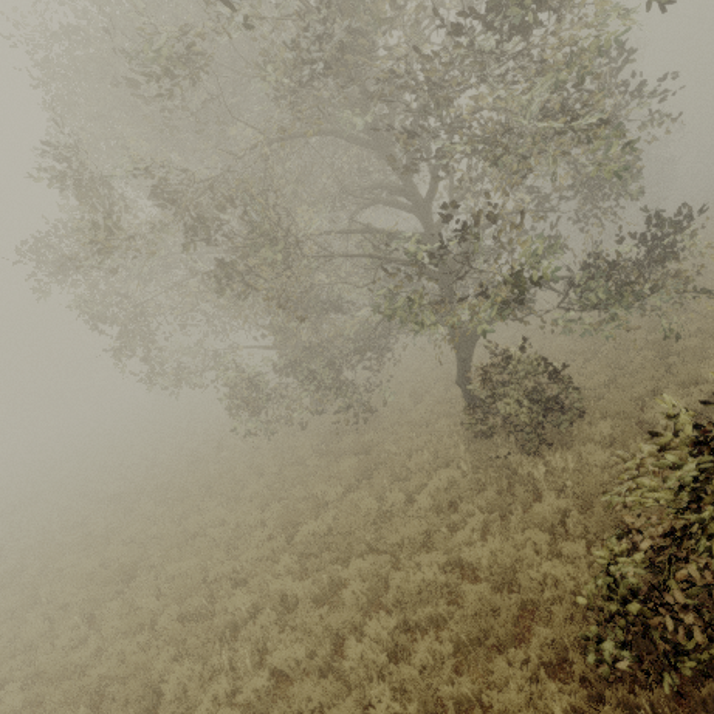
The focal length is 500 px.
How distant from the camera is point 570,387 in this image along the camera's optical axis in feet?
35.2

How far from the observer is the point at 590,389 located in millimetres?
13334

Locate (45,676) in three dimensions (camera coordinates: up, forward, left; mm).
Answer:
(-5820, 9184, 5629)

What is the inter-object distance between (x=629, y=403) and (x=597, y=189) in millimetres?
6434

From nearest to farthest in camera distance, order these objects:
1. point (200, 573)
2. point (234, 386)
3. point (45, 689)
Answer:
1. point (45, 689)
2. point (200, 573)
3. point (234, 386)

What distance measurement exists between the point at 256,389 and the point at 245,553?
19.2 feet

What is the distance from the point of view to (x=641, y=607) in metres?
4.47

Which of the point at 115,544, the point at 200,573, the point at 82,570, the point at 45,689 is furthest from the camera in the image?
the point at 115,544

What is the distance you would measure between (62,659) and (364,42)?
43.0ft

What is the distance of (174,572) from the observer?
1154cm

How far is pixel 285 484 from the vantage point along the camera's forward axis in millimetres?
14776

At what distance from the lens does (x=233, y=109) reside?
14667 mm

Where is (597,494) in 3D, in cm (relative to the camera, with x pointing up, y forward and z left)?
(-222, 766, -384)

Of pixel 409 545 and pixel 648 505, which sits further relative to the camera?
pixel 409 545

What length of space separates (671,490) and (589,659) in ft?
6.59

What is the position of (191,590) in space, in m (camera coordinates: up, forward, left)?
(-4.95, 10.53, 3.47)

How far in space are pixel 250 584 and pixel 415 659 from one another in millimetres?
4456

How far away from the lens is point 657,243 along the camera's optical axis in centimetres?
1144

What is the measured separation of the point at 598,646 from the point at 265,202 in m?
8.98

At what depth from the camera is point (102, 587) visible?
12.5 metres

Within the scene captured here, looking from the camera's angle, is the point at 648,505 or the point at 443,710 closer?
the point at 648,505
